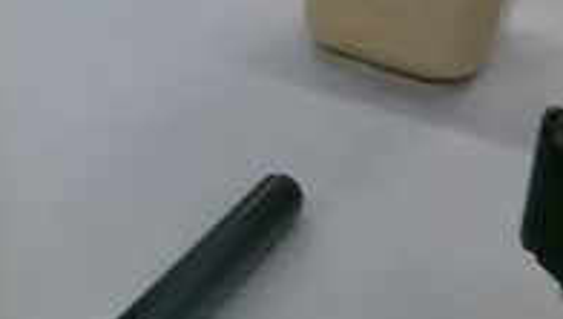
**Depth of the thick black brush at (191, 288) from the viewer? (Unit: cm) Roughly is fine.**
Close to 18 centimetres.

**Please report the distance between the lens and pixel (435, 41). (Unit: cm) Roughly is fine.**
About 27 centimetres from the camera.

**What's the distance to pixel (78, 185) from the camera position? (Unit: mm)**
Looks like 223 millimetres.

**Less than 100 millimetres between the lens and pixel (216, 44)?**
no

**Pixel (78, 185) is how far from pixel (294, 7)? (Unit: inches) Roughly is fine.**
They're about 6 inches apart.

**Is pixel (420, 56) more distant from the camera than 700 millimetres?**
no

